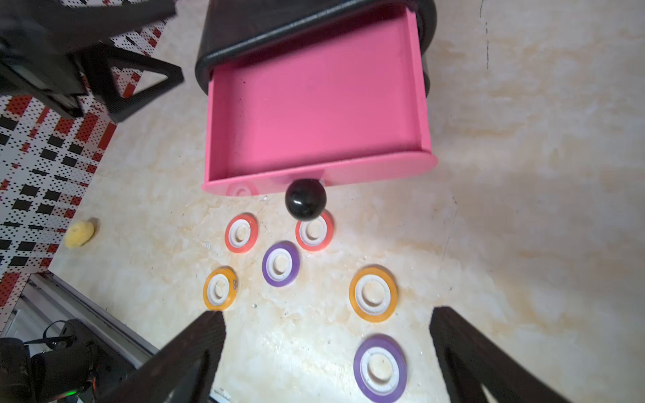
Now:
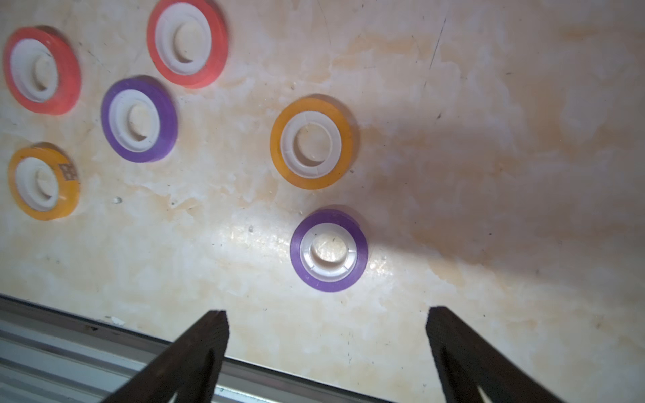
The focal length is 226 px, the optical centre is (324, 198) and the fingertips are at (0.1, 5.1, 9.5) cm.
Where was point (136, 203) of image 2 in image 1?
[264, 309]
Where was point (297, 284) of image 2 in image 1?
[355, 392]
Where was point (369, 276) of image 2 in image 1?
[408, 397]
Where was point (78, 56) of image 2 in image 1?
[259, 227]
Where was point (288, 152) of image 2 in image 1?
[358, 296]
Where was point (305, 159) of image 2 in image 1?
[368, 301]
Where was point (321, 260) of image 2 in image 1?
[373, 376]
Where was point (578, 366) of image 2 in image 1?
out of view
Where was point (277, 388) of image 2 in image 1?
out of view
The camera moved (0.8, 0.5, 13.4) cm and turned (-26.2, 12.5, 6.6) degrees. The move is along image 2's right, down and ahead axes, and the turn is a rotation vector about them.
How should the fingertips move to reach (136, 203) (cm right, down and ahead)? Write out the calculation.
In image 1: (264, 309)
Lens distortion: small
With the camera's turn undone = (264, 309) rotated by (26.2, -12.5, -6.6) degrees = (224, 210)
Disparity in x = 224 - 136 = 88 px
Pixels from centre = 224 - 324 = -100 px
Depth = (focal length × move right - pixels from centre × move ahead) / disparity = (226 × 0.8 - (-100) × 13.4) / 88 = (180.8 - (-1340)) / 88 = 1520.8 / 88 = 17.3 cm
Right of the camera = (x - centre x) × depth / focal length = (136 - 324) × 17.3 / 226 = -14.4 cm
Down from the camera = (y - centre y) × depth / focal length = (203 - 198) × 17.3 / 226 = 0.4 cm
From the fingertips = (right, down, depth) - fingertips = (-14.4, 0.4, 17.3) - (0.1, 5.1, 9.5) = (-14.5, -4.7, 7.8) cm
Between the fingers? no
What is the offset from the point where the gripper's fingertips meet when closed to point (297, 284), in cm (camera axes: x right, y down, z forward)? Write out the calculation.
In image 1: (355, 392)
Lens distortion: small, but non-square pixels can throw off triangulation
Depth ≈ 17.1 cm
Right of the camera ≈ -2.1 cm
Down from the camera ≈ 6.1 cm
From the fingertips = (right, down, depth) - fingertips = (-2.1, 6.1, 17.1) - (0.1, 5.1, 9.5) = (-2.2, 1.0, 7.6) cm
Between the fingers? no
